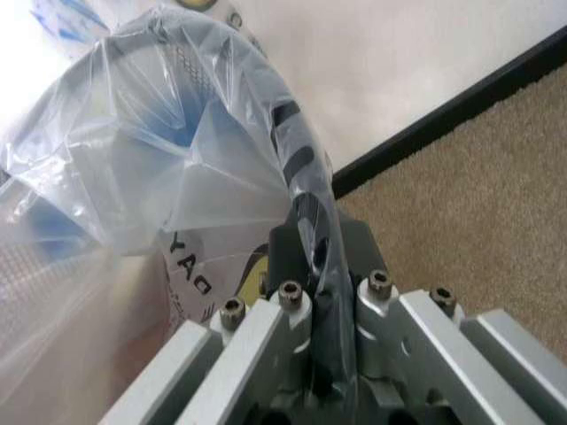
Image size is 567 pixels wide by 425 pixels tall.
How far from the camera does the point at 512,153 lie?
0.41 m

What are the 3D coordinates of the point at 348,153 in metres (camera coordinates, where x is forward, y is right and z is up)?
(0.504, 0.118, 0.081)

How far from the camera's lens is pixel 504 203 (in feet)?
1.32

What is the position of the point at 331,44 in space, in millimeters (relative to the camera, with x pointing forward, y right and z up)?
(378, 67, 169)

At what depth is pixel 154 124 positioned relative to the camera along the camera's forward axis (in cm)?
15.8

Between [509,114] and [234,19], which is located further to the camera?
[509,114]

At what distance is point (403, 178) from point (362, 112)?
0.12 m

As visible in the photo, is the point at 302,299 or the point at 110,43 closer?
the point at 302,299

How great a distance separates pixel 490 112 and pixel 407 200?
0.516 feet

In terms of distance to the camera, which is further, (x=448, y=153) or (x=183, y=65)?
(x=448, y=153)

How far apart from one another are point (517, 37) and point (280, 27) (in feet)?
1.04

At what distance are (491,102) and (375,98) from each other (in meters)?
0.18

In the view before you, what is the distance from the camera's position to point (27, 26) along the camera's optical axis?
34.3 centimetres

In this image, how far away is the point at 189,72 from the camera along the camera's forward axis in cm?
13.8

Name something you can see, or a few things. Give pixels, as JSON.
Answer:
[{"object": "garbage bag", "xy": [176, 150]}]

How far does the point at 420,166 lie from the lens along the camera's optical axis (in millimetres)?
489

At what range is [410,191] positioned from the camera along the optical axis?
1.604 ft

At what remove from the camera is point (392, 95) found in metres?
0.43
